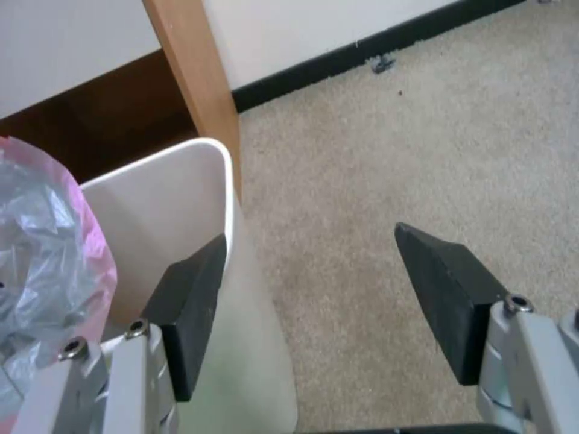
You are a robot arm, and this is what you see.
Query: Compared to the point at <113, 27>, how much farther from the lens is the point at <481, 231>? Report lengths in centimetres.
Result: 10.1
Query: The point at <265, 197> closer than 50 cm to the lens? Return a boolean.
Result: False
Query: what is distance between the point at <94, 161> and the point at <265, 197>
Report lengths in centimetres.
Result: 46.7
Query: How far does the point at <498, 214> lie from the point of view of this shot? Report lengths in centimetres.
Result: 50.8
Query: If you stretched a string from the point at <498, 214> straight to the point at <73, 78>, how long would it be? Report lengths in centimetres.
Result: 70.5
